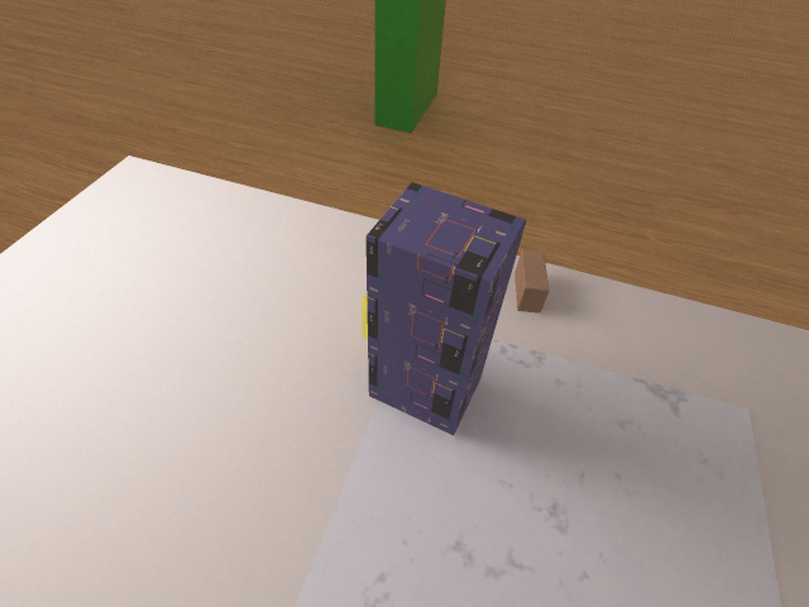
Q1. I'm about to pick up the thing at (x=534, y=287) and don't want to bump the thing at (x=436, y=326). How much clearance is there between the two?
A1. 8.9 centimeters

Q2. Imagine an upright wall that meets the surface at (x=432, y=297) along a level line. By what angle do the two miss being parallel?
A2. 0 deg

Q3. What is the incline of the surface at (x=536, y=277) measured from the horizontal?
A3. 0 deg

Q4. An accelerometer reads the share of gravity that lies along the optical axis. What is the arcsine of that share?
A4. 49 deg

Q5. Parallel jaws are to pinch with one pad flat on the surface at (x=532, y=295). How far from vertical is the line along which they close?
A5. 88 deg

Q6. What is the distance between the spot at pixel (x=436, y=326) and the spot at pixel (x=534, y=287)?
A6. 17.9 centimeters

